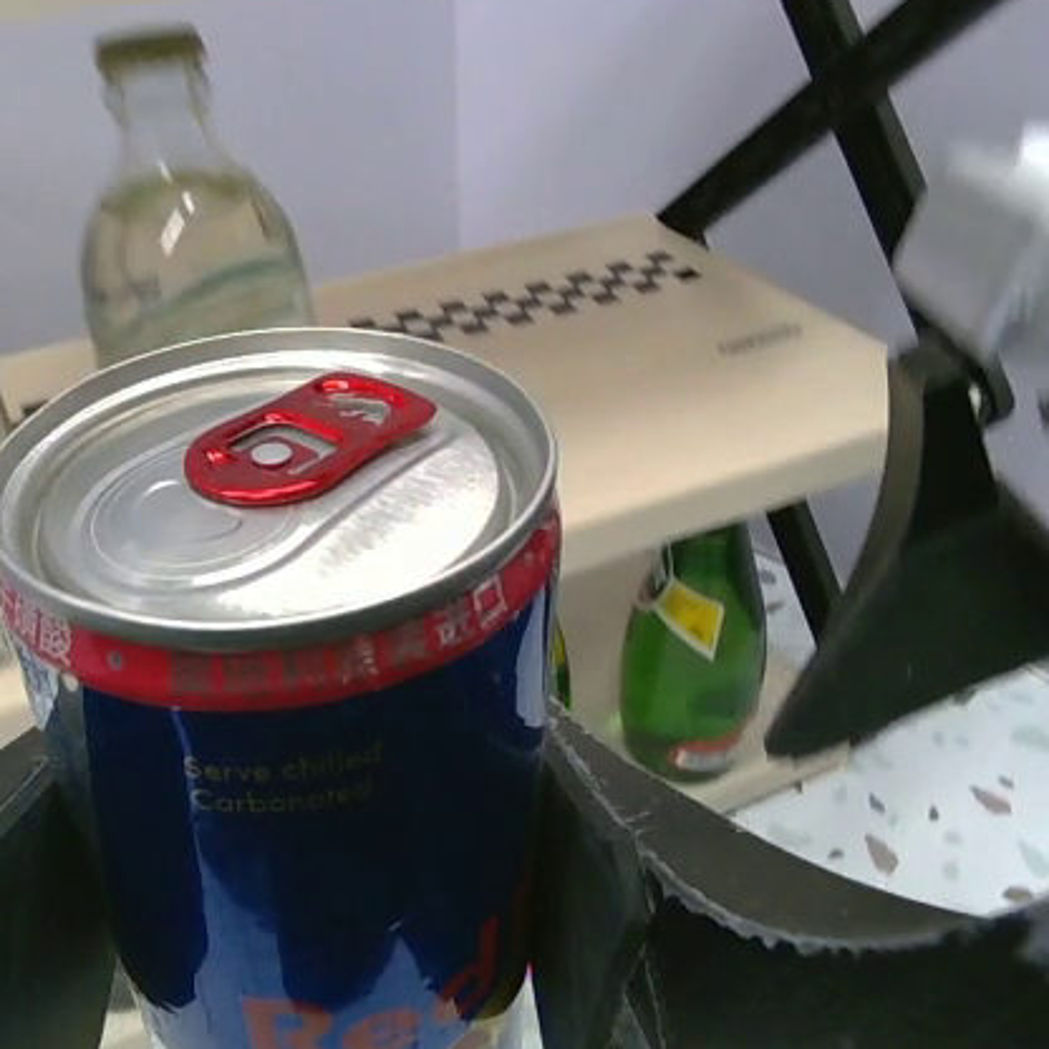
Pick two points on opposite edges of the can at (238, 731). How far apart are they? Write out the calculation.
Actual size ~ 4.7 cm
Endpoints: (46, 731), (545, 731)
Size in the image = 545 - 46 = 499 px
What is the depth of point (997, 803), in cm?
51.4
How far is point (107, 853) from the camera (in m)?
0.095
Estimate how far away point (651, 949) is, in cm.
7.2
